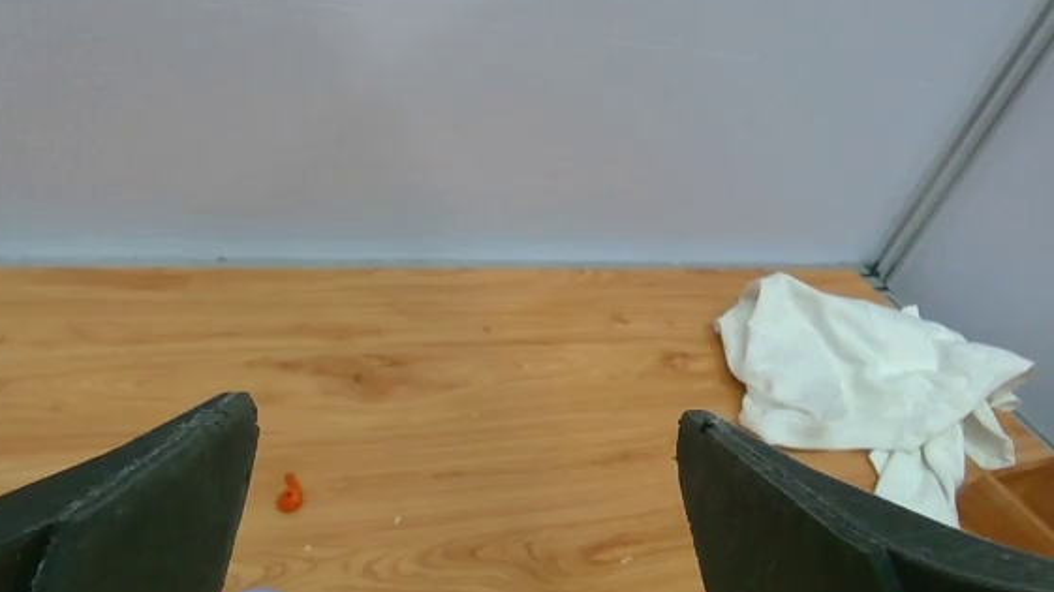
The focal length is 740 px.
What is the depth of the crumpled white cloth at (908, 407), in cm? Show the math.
Physical size ≈ 29.5 cm
Opposite edges: (720, 319), (1014, 456)
Size in the image = √((1014 - 720)² + (456 - 319)²) = 324 px
Distance = focal length · physical size / size in the image = 740 · 29.5 / 324 = 67.4 cm
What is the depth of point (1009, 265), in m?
0.854
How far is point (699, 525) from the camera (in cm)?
13.3
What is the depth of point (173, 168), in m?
0.639
